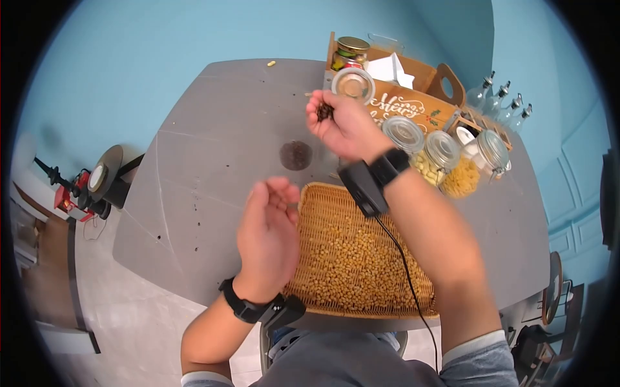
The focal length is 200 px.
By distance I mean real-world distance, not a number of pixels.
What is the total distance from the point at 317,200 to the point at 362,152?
20.5cm

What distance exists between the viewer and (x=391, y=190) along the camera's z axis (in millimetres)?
228

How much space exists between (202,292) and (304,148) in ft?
1.322

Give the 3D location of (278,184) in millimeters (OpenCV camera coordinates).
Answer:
(-40, -17, 222)

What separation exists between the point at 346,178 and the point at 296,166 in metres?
0.251

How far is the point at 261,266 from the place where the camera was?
0.628ft

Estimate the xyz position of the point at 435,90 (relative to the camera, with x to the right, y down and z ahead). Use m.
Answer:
(0.381, -0.342, 0.468)

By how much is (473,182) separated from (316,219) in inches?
16.30

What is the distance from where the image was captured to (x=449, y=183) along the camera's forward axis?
42.2 cm

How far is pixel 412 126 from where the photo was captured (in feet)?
1.163

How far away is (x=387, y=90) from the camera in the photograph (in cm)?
37.8

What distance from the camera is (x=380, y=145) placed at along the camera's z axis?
0.231 m

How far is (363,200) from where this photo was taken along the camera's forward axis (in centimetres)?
22.5

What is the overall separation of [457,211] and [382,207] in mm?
97

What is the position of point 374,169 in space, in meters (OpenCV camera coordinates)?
(0.073, -0.036, 0.231)

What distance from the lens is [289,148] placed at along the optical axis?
1.494 ft

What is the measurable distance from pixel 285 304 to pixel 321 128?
0.251 m

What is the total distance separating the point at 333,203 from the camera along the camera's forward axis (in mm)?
428
